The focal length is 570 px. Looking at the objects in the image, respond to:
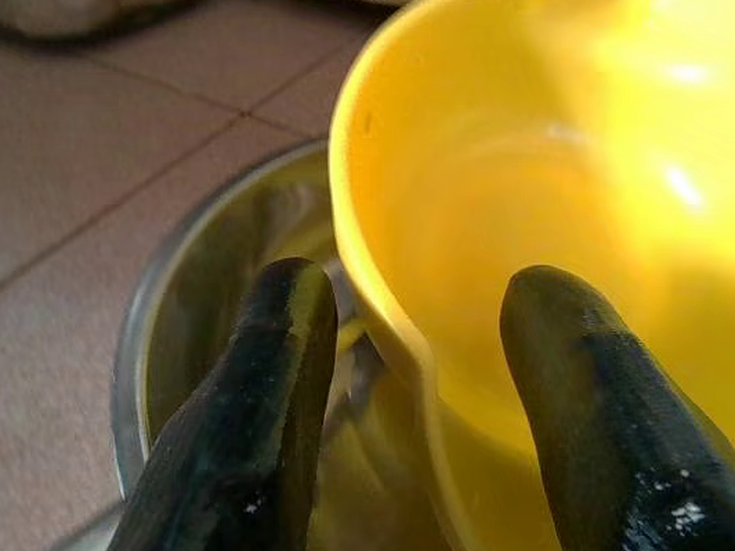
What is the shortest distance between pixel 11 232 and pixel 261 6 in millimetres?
188

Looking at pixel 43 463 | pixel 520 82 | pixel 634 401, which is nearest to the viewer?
pixel 634 401

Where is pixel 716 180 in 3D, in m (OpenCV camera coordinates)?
(0.098, -0.027, 0.151)

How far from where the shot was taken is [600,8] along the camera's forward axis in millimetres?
147

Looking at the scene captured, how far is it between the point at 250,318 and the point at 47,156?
15.9 centimetres

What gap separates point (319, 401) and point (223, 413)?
0.071 ft

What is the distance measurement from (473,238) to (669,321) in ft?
0.202

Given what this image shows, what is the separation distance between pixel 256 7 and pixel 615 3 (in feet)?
0.675

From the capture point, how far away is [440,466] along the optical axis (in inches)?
3.83

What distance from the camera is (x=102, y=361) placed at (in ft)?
0.452

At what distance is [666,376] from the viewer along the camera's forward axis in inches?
2.64

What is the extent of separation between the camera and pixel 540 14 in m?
0.143

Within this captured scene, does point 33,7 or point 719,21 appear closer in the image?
point 719,21

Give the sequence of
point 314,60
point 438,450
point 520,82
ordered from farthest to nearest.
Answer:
point 314,60
point 520,82
point 438,450

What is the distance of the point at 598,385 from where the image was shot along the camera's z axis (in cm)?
6.6

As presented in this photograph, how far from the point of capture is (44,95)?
222 mm

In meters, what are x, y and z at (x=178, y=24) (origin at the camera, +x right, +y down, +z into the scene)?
(-0.092, -0.123, 0.272)

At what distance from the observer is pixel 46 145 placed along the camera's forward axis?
0.201m

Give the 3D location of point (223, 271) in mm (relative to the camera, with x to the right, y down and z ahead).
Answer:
(-40, -1, 157)

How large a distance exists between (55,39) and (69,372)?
0.611 feet

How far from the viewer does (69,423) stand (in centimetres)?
12.7

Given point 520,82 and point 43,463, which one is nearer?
point 43,463

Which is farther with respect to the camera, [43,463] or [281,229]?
[281,229]
